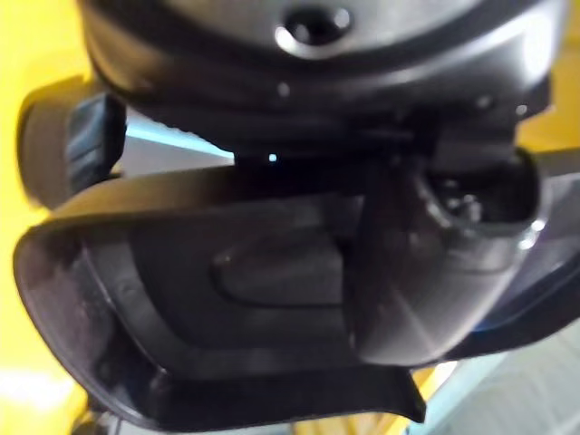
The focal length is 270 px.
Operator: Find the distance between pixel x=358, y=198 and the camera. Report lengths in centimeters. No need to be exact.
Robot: Approximately 7cm.
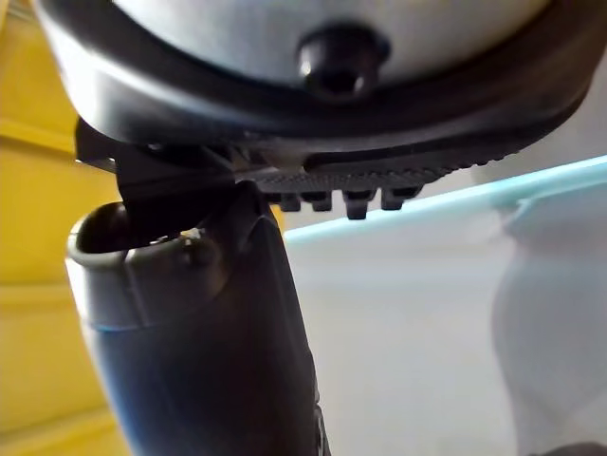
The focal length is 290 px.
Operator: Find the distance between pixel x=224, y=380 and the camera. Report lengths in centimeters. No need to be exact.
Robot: Approximately 6cm.
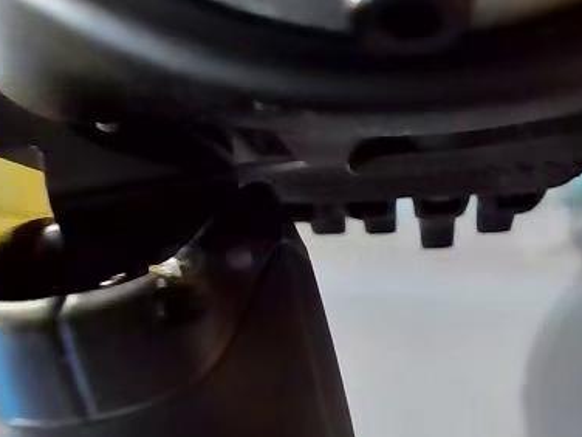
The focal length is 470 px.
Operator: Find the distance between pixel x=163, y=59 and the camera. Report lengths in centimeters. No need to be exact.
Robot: Approximately 6cm.
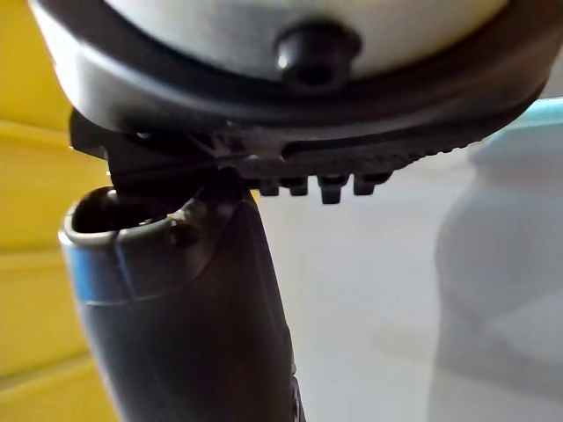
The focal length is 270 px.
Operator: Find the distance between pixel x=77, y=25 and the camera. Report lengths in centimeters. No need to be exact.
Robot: Approximately 5cm.
